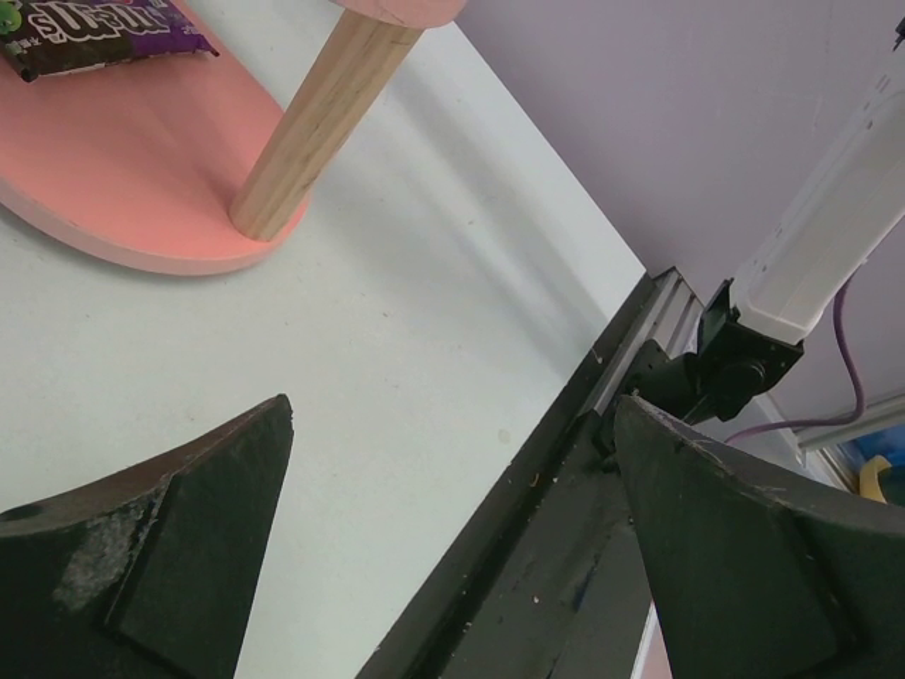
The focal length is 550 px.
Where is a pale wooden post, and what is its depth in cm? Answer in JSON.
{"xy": [318, 120], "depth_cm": 24.6}
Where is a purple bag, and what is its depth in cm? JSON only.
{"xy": [92, 28], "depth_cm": 27.8}
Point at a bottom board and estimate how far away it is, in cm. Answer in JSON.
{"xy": [127, 170], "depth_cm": 27.2}
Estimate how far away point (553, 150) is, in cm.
71.9
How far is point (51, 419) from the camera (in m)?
0.228
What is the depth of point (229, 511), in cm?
10.9
